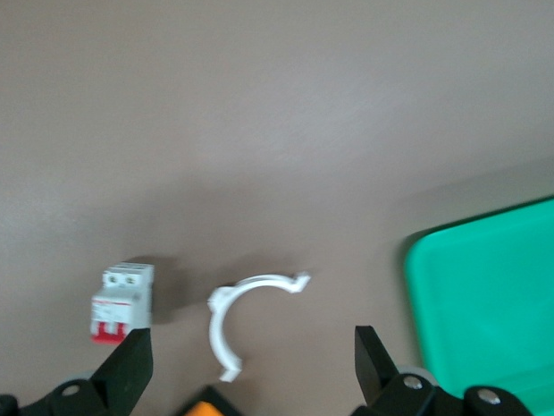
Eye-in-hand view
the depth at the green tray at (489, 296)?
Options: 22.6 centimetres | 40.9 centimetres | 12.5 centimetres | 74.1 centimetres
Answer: 40.9 centimetres
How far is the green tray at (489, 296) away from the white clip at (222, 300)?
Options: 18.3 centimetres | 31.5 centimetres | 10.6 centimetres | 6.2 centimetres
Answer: 31.5 centimetres
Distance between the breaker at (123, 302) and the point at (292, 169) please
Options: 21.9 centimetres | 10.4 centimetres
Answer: 21.9 centimetres
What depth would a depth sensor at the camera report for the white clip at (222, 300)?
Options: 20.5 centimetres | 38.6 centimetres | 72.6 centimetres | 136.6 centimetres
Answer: 38.6 centimetres
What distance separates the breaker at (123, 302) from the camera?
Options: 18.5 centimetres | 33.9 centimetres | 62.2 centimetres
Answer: 33.9 centimetres
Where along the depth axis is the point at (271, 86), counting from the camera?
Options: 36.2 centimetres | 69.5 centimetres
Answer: 36.2 centimetres
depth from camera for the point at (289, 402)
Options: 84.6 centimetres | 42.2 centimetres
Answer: 42.2 centimetres
